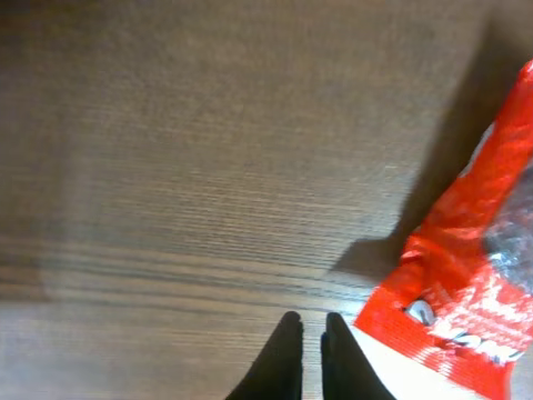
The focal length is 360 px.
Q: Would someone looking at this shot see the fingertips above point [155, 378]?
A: yes
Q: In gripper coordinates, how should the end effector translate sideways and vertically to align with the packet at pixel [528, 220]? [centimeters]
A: right: 11.7 centimeters, down: 2.0 centimeters
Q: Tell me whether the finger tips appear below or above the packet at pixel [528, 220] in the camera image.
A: below
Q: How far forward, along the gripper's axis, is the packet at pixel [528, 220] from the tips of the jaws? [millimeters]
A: 100 millimeters
